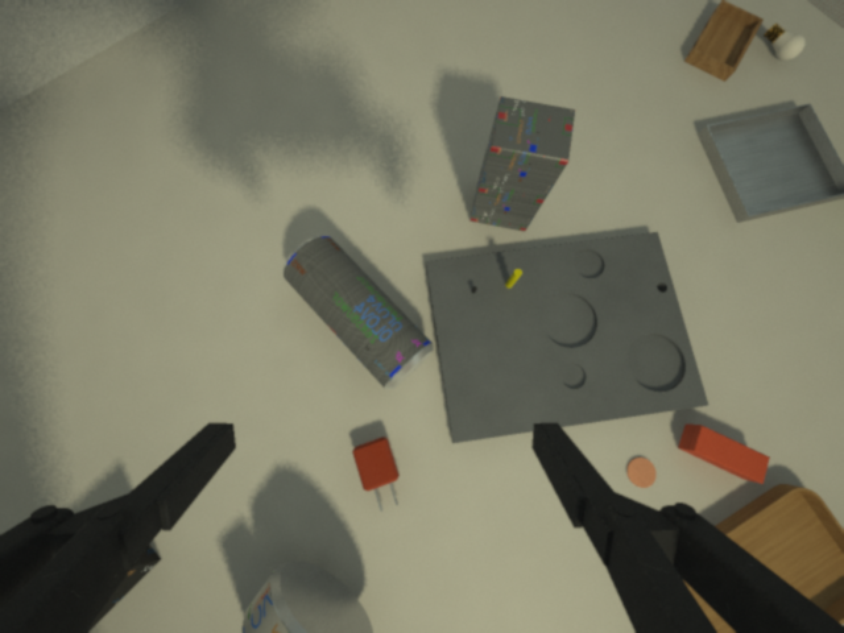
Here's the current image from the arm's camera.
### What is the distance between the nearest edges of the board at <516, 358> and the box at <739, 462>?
1.3 cm

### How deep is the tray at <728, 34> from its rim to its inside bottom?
1.1 cm

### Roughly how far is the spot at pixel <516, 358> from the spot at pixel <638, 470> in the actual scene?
13.5 cm

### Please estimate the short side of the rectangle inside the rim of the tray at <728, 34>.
4.2 cm

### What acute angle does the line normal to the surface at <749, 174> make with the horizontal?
90°

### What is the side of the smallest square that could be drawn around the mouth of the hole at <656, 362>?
5.0 cm

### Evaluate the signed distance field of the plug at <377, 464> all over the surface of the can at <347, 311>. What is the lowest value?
3.9 cm

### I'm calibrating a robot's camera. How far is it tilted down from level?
77°

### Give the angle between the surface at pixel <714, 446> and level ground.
0°

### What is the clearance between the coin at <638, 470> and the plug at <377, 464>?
18.8 cm

